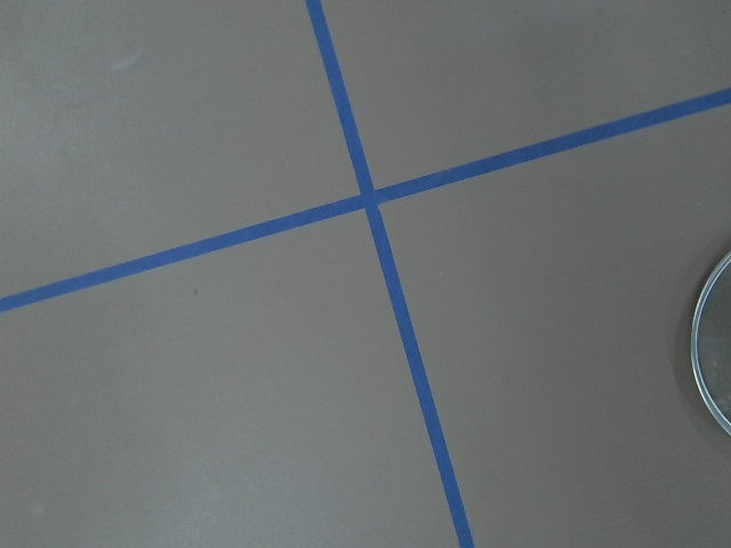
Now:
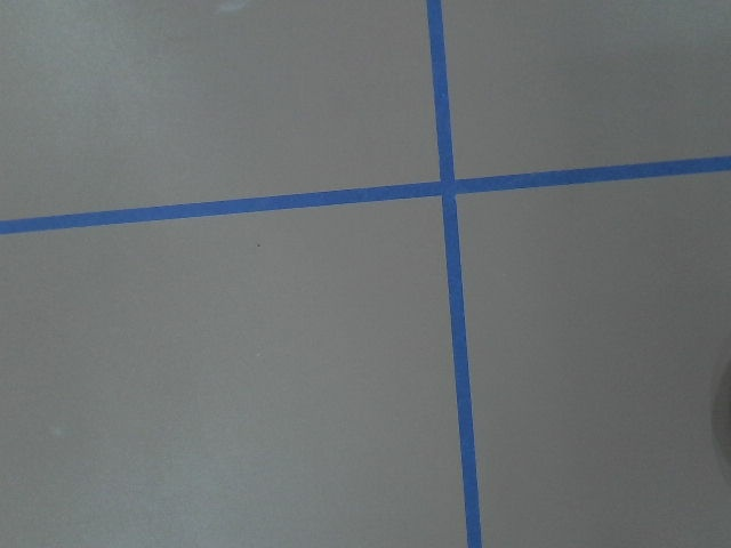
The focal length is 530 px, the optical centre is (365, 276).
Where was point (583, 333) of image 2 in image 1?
[529, 316]
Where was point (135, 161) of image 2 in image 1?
[59, 233]
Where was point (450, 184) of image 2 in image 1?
[371, 195]
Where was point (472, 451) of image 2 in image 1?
[445, 452]
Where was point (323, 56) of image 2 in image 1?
[222, 94]
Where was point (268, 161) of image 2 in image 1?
[189, 207]
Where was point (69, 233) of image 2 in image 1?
[10, 315]
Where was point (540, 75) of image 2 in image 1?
[437, 71]
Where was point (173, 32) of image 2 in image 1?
[70, 99]
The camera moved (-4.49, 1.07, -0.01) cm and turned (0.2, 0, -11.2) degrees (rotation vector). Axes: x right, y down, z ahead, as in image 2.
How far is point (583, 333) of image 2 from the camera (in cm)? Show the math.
Match in image 1: (529, 316)
Lens distortion: small
Corrected for the turn = (529, 316) rotated by (-0.2, 0, 11.2) degrees = (518, 349)
Shift in x = 518 - 583 = -65 px
Pixels from centre = 518 - 365 = 153 px
Depth = (focal length * move right - pixels from centre * move ahead) / shift = (530 * (-4.49) - 153 * (-0.01)) / (-65) = (-2379.7 - (-1.53)) / (-65) = -2378.17 / (-65) = 36.6 cm
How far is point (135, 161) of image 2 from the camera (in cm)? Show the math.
Match in image 1: (59, 233)
Lens distortion: small
Corrected for the turn = (59, 233) rotated by (-0.2, 0, 11.2) degrees = (73, 176)
Shift in x = 73 - 135 = -62 px
Pixels from centre = 73 - 365 = -292 px
Depth = (focal length * move right - pixels from centre * move ahead) / shift = (530 * (-4.49) - (-292) * (-0.01)) / (-62) = (-2379.7 - 2.92) / (-62) = -2382.62 / (-62) = 38.4 cm
